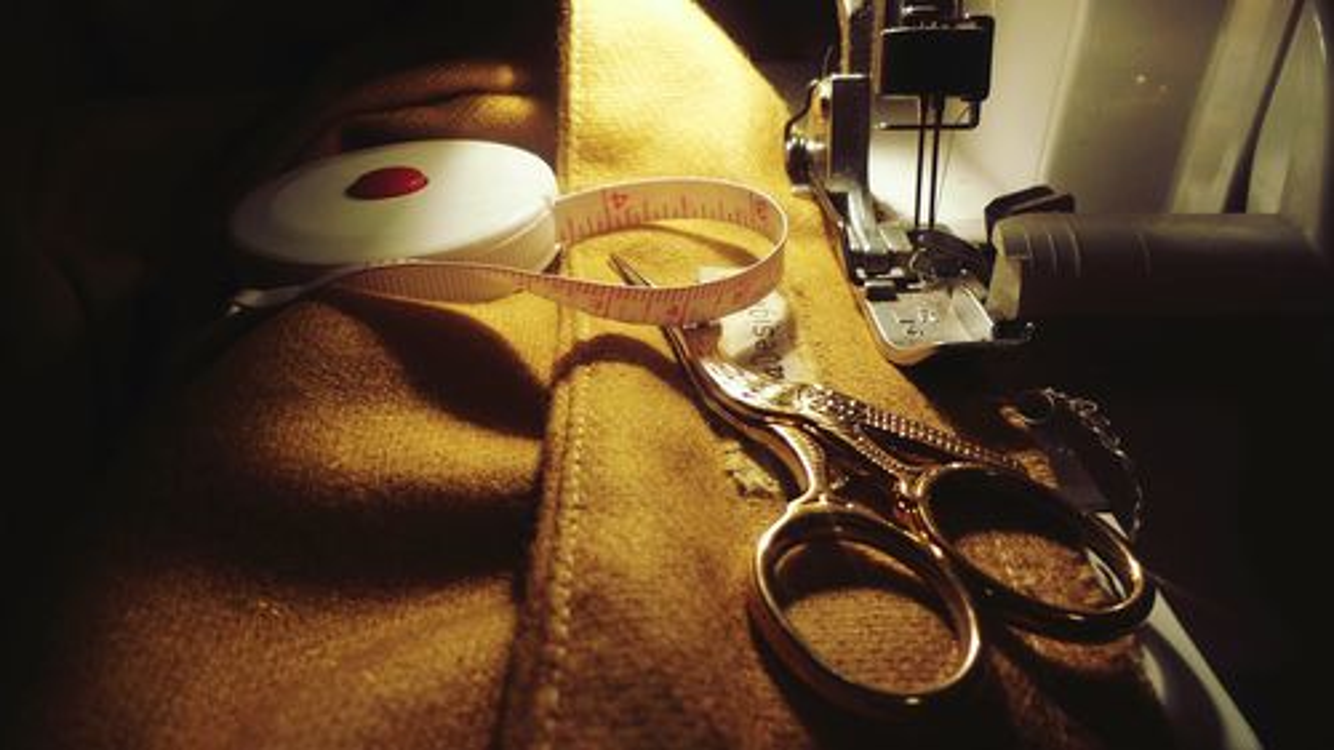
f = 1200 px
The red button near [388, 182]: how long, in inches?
0.5 inches.
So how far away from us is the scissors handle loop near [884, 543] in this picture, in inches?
5.8 inches.
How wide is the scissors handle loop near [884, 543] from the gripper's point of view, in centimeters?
2.1 centimeters.
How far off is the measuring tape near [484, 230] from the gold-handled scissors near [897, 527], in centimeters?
8.0 centimeters.
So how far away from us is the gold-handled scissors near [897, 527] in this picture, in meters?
0.149 meters.
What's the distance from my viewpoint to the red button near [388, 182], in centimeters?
20.0 centimeters.
